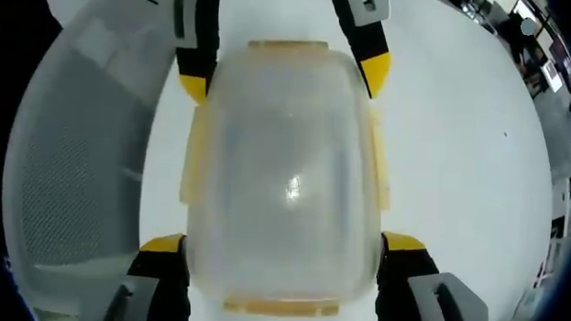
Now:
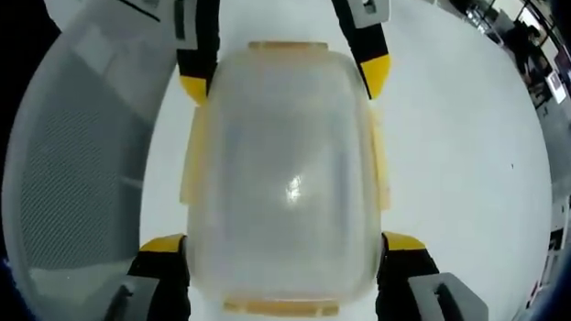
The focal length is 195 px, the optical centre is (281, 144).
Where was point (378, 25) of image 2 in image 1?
on the gripper
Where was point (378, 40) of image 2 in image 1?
on the gripper
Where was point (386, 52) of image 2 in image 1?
on the gripper
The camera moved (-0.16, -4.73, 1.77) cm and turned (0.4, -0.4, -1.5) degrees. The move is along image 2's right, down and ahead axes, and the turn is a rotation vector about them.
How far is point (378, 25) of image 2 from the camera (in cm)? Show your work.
In image 1: it moves with the camera, so can't triangulate
Depth ≈ 8.1 cm
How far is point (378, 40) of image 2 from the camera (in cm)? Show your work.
In image 1: it moves with the camera, so can't triangulate
Depth ≈ 9.0 cm
